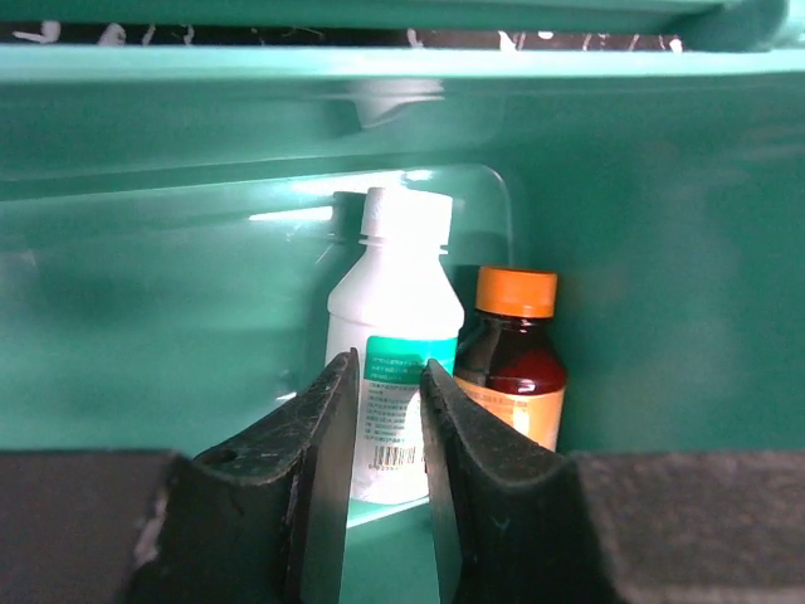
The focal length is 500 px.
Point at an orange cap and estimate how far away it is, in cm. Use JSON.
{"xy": [512, 292], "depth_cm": 17.2}
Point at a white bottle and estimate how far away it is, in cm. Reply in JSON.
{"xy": [395, 308], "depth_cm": 14.4}
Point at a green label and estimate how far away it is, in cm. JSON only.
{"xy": [395, 361], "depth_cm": 14.4}
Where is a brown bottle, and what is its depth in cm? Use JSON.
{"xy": [510, 370], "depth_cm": 17.1}
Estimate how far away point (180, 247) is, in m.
0.163
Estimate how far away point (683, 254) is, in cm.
13.4
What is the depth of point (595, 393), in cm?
17.5
